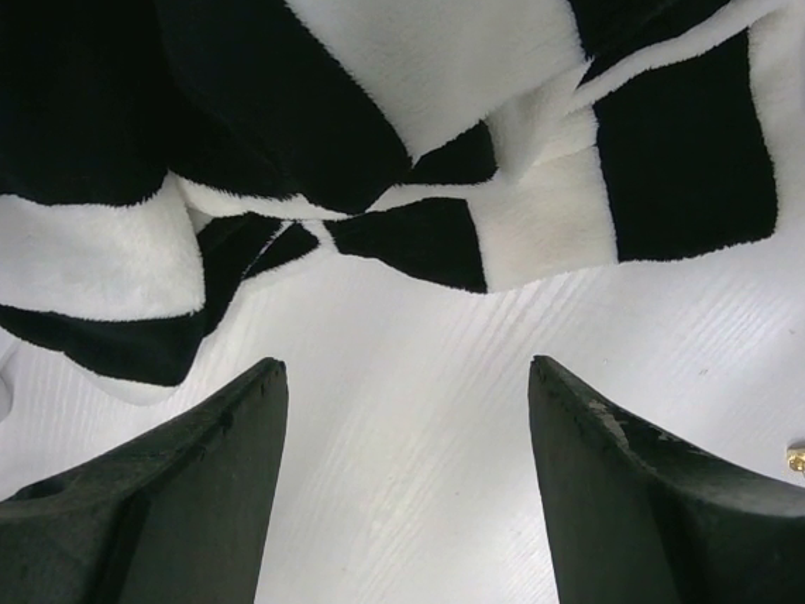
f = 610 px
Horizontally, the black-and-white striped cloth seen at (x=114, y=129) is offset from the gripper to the left.
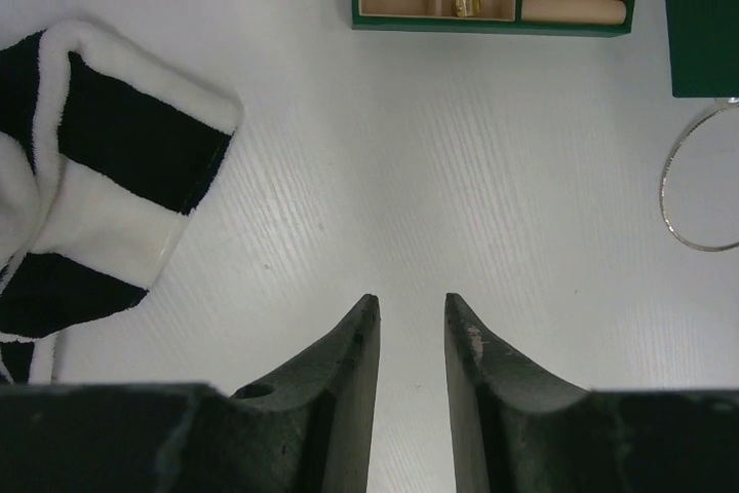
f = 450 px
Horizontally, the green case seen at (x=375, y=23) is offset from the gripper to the left.
